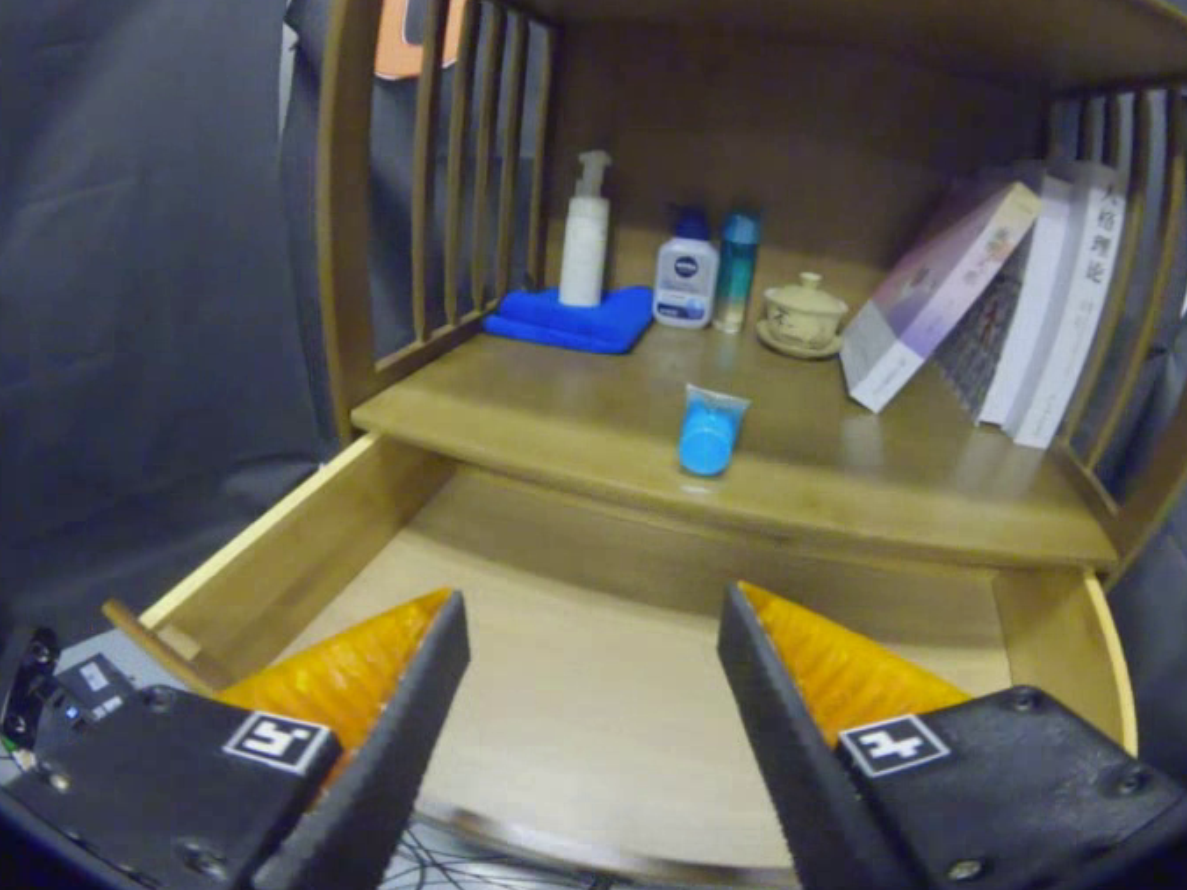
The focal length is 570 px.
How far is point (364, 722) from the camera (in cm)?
7.7
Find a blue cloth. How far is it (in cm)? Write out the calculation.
Position in the image: (596, 329)
Edges: (485, 320), (650, 320)
Apparent size = 650 - 485 = 165 px
Real size ≈ 16.1 cm
Distance = focal length · real size / apparent size = 570 · 16.1 / 165 = 55.6 cm
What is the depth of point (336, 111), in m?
0.274
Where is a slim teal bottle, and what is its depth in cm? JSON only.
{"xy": [736, 272], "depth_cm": 56.2}
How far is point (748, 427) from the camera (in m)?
0.390
